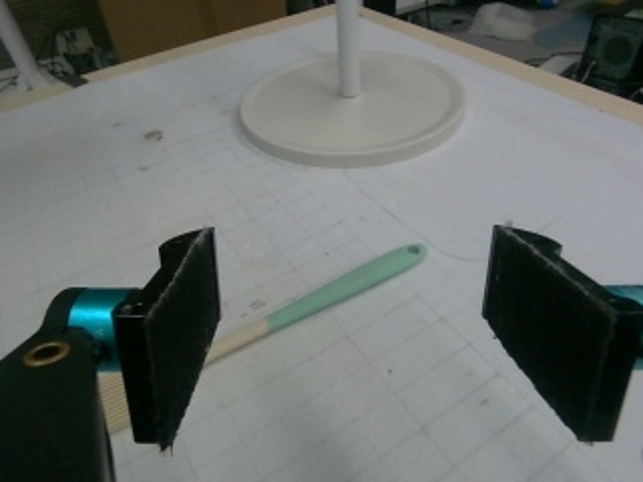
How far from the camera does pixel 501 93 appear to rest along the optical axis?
415mm

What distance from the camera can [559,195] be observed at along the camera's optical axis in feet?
0.991

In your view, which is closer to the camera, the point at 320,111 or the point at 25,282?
the point at 25,282

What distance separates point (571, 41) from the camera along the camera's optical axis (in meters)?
2.119

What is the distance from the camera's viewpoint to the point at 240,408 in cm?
20.6

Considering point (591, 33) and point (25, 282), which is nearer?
point (25, 282)

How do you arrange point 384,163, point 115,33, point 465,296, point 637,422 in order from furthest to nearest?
1. point 115,33
2. point 384,163
3. point 465,296
4. point 637,422

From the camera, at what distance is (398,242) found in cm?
28.0

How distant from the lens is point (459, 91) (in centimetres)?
39.7

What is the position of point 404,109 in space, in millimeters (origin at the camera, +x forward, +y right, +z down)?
(381, 72, -114)

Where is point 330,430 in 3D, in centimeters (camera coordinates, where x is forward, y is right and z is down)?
(19.6, 0.4, 8.5)

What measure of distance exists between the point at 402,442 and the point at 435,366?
42mm

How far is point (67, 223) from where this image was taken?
0.318m

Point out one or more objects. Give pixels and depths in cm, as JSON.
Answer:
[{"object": "mint-handled brush", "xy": [324, 296], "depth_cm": 24.5}]

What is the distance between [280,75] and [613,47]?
53.54 inches

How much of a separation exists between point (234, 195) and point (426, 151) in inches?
6.13

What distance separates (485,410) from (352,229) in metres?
0.136

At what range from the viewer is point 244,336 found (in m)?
0.232
